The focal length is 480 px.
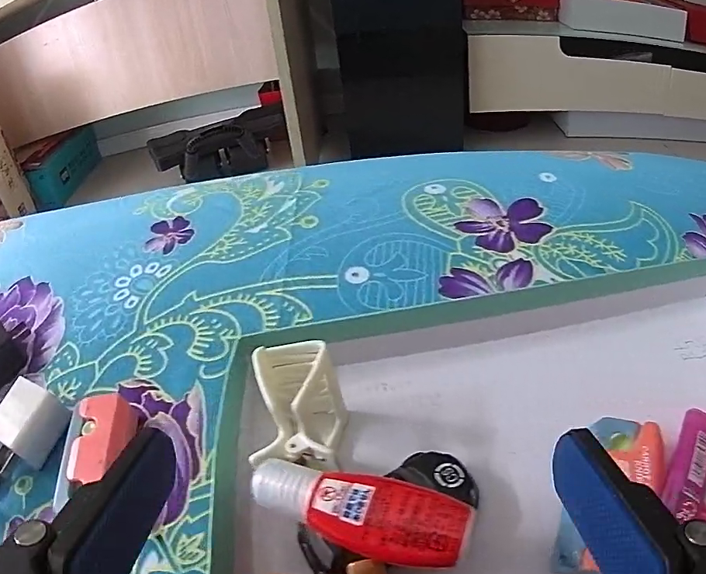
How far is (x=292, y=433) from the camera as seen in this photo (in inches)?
6.86

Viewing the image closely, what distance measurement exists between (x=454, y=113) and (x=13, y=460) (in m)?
1.22

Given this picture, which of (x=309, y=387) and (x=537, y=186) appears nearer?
(x=309, y=387)

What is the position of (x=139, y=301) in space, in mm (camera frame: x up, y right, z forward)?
(-9, -144, 297)

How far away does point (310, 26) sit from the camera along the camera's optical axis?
124.4cm

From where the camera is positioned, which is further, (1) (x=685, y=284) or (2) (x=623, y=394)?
(1) (x=685, y=284)

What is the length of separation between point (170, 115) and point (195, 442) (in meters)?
1.57

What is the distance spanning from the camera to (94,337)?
27.8cm

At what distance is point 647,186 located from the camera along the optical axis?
32.1cm

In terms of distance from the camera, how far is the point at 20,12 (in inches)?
47.41

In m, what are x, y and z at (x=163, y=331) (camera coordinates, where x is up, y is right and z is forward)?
(-0.027, -0.117, 0.277)

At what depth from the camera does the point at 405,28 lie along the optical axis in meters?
1.04

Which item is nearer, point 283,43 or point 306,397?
point 306,397

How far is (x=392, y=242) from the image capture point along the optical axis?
1.012ft

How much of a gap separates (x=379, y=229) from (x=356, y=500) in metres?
0.21

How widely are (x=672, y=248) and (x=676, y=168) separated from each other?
0.402 feet

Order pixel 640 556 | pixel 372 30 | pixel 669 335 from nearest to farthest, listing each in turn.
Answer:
pixel 640 556, pixel 669 335, pixel 372 30

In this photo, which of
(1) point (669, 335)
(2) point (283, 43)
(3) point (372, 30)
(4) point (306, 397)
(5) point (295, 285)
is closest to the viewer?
(4) point (306, 397)

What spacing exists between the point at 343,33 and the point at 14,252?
949 millimetres

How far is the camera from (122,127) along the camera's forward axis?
1541mm

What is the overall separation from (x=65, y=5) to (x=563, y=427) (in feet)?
6.01

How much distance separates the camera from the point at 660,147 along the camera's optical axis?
124.8cm

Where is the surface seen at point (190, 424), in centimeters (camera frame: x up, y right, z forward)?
(-7.0, -8.4, 22.7)
